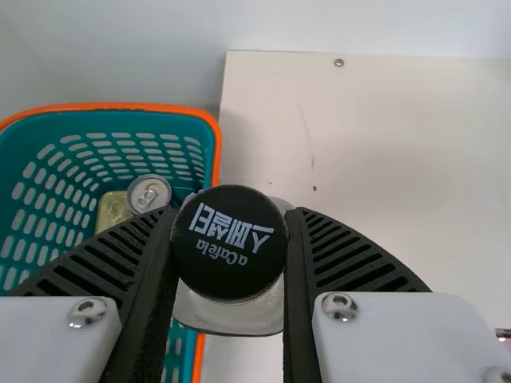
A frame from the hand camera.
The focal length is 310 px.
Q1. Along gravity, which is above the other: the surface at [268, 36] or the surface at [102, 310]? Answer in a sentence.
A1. It's the surface at [102, 310].

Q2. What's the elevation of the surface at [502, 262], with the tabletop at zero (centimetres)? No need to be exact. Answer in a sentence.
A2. Its height is 0 cm.

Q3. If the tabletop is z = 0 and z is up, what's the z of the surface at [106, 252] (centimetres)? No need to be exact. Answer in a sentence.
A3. It's 27 cm up.

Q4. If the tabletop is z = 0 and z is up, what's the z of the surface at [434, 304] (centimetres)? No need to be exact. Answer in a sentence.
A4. It's 29 cm up.

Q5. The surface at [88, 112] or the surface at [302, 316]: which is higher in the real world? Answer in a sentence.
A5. The surface at [302, 316] is higher.

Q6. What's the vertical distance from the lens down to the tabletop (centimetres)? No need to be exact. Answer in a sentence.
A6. It's 36 cm up.

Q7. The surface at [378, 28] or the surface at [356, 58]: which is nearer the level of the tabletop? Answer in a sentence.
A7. The surface at [356, 58] is lower.

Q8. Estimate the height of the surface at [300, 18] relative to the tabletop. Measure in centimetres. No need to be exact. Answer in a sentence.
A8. Its height is 6 cm.

